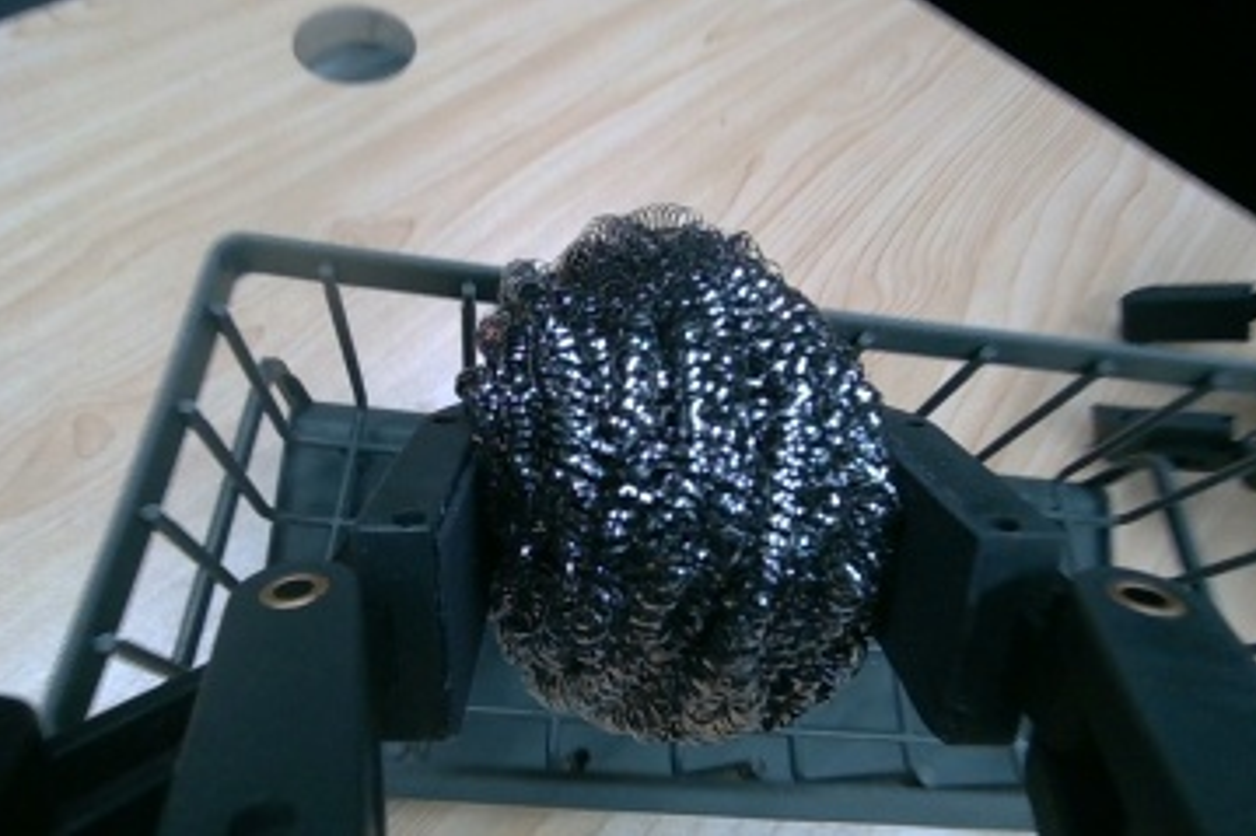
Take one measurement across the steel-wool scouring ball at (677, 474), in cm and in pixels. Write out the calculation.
True size: about 4.3 cm
Opposite edges: (487, 503), (881, 443)
Size in the image = sqrt((881 - 487)^2 + (503 - 443)^2) = 399 px
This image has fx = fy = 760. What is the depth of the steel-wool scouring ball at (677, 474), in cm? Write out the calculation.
Depth = focal length * true size / size in the image = 760 * 4.3 / 399 = 8.2 cm
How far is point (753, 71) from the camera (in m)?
0.345
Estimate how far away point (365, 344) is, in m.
0.253
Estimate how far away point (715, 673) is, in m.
0.077
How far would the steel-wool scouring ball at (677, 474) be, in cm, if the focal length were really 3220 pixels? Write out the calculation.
Depth = focal length * true size / size in the image = 3220 * 4.3 / 399 = 34.7 cm
